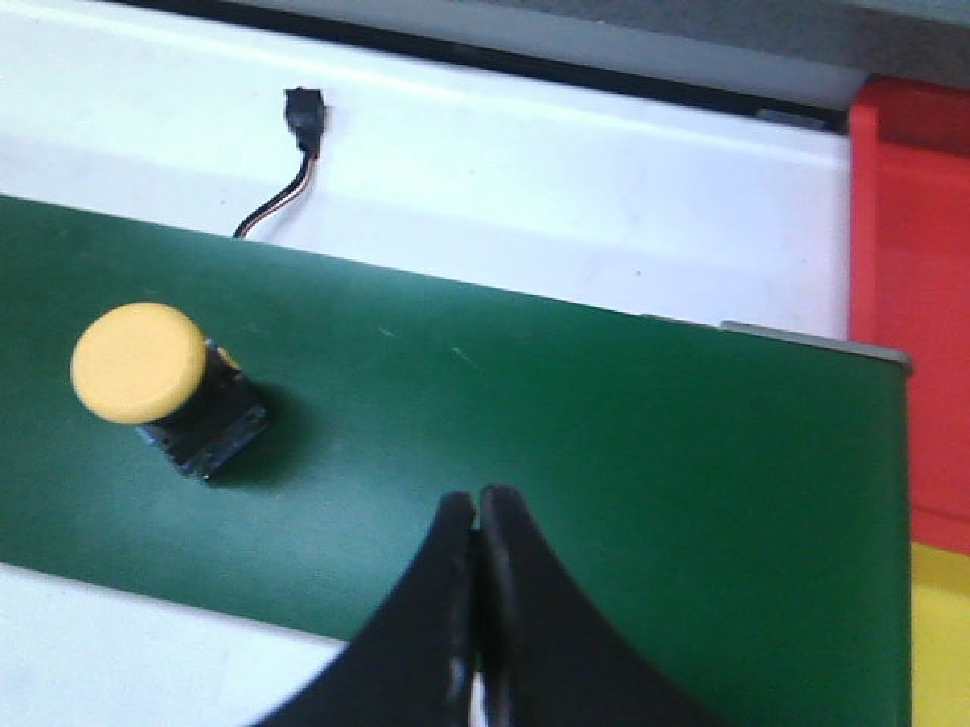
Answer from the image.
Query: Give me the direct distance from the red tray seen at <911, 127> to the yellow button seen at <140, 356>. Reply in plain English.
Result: It's about 412 millimetres.
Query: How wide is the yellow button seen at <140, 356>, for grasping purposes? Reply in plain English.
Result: That'd be about 38 millimetres.
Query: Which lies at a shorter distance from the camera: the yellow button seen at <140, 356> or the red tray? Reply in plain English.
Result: That would be the yellow button.
